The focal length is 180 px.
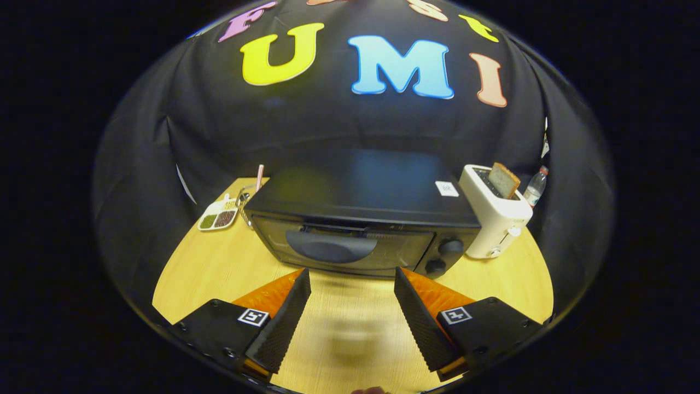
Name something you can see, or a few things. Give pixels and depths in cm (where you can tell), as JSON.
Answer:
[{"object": "dark curved handle", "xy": [331, 247], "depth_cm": 18.9}, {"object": "black toaster oven", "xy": [361, 219], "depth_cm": 19.0}, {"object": "plastic bottle", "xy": [536, 186]}, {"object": "small divided dish", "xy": [217, 216]}, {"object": "white pop-up toaster", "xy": [494, 219], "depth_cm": 26.0}, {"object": "wooden table", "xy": [208, 273]}]

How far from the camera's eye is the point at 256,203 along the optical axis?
21.8 cm

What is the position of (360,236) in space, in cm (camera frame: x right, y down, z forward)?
(0.6, 4.9, 20.0)

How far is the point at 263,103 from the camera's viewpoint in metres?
0.510

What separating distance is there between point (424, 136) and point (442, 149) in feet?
0.324

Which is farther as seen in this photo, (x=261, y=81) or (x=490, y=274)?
(x=261, y=81)

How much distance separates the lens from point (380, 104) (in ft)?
1.714

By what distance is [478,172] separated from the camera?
349 mm

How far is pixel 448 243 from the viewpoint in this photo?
19.4 cm

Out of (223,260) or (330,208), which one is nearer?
(330,208)

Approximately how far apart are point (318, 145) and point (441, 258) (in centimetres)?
59.4

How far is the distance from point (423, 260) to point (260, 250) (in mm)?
359

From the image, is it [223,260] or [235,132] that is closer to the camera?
[223,260]

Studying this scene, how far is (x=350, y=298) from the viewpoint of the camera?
26.9cm

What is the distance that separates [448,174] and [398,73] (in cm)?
47.0

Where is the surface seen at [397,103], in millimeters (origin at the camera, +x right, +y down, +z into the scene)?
(149, -384, 514)

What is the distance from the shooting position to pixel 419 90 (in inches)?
18.41

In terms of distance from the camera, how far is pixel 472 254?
12.77 inches
